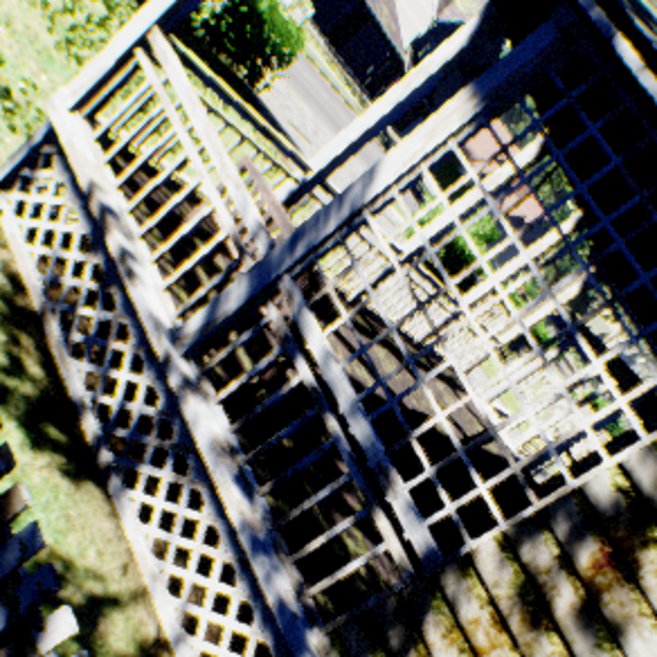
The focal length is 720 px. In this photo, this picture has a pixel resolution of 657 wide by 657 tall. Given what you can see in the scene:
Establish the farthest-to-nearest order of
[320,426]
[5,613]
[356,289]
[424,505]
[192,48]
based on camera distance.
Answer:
[192,48], [356,289], [424,505], [320,426], [5,613]

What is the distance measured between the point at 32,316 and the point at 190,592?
2.71 metres

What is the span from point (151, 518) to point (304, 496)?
1220 millimetres

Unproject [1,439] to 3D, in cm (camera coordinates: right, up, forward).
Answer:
(-219, -80, 506)

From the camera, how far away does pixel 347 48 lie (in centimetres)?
5633

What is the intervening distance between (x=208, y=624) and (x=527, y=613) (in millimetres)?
2723

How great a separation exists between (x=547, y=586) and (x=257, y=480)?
7.83ft

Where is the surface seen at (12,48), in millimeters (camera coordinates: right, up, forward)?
(-3539, 3029, 9537)

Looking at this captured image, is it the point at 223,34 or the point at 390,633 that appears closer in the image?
the point at 390,633

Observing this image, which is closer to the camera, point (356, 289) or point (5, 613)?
point (5, 613)

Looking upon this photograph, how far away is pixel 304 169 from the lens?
8451mm

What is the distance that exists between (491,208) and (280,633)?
120 inches

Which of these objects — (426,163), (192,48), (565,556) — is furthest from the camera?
(192,48)

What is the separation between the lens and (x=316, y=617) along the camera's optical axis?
4460 millimetres

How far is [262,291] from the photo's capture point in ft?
17.3

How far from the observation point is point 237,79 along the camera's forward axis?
19707mm

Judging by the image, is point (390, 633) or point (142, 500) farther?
point (142, 500)

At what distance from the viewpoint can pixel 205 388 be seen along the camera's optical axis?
5.33 meters

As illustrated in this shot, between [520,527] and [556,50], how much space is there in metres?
2.85

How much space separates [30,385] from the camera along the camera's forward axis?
5.68 meters

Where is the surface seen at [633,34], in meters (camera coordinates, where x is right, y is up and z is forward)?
(1.51, 1.39, 3.77)

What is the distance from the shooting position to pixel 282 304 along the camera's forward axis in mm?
6726

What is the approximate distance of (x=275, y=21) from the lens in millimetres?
18648
